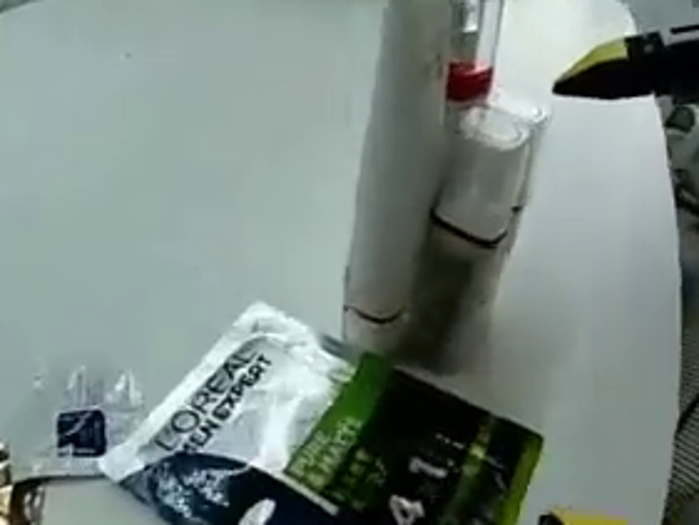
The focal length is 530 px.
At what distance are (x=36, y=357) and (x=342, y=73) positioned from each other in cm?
42.8

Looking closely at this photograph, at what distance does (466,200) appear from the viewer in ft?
0.632

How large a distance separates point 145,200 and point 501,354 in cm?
24.4

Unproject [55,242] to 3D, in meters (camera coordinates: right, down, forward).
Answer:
(-0.182, -0.014, 0.292)

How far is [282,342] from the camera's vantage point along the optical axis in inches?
9.91

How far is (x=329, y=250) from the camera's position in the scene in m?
0.311

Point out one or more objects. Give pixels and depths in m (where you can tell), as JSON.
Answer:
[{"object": "small clear sachet", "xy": [80, 426]}, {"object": "tall white tube", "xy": [391, 138], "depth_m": 0.171}, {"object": "red collar", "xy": [471, 80], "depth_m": 0.206}]

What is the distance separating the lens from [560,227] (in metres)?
0.359

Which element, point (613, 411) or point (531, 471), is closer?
point (531, 471)

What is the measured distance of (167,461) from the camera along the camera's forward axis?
0.194 m

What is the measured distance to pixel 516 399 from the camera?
24.2 centimetres

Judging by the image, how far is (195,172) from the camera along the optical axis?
0.363 meters

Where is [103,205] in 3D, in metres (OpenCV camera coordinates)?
(-0.164, -0.040, 0.325)

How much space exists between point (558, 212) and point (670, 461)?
0.668ft

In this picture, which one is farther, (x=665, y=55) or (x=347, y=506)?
(x=665, y=55)

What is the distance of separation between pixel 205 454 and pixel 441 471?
0.099 m

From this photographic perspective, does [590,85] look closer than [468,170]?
No

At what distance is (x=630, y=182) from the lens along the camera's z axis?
1.416 feet
